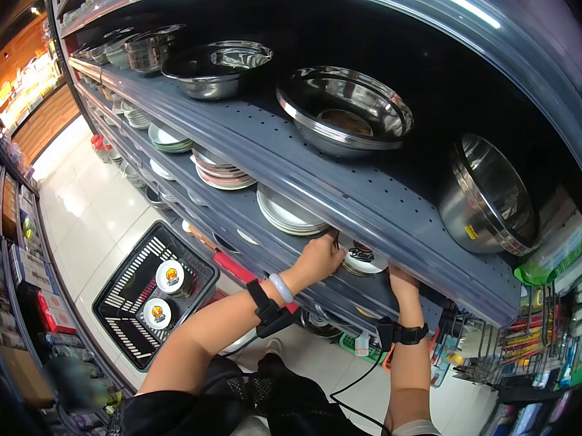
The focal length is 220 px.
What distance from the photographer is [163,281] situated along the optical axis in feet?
2.390

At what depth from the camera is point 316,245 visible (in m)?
0.387

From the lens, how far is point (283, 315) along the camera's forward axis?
35.9 cm

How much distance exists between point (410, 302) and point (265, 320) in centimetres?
25.4

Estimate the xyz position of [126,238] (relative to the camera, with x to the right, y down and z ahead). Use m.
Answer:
(-1.281, 0.184, 1.391)

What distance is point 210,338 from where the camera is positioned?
26.8 centimetres

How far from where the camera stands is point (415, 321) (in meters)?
0.329

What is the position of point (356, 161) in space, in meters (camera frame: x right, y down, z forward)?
(0.088, -0.076, 0.287)

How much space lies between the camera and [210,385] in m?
0.367

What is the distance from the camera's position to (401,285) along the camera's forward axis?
0.356 meters

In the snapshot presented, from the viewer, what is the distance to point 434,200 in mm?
273

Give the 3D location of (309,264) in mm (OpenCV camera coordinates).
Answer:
(30, 77, 365)

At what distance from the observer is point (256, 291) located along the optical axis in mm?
336
